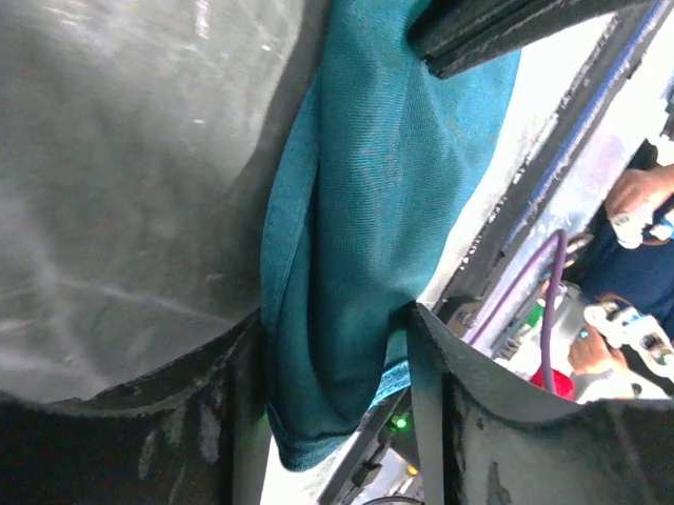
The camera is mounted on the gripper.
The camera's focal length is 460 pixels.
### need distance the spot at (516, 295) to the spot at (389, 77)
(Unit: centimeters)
49.0 cm.

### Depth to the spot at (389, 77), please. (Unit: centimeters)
10.5 cm.

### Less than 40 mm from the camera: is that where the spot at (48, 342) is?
No.

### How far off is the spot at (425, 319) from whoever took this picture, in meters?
0.127 m.

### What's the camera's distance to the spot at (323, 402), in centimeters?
12.9 cm.

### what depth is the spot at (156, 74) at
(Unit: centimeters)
8.1 cm.

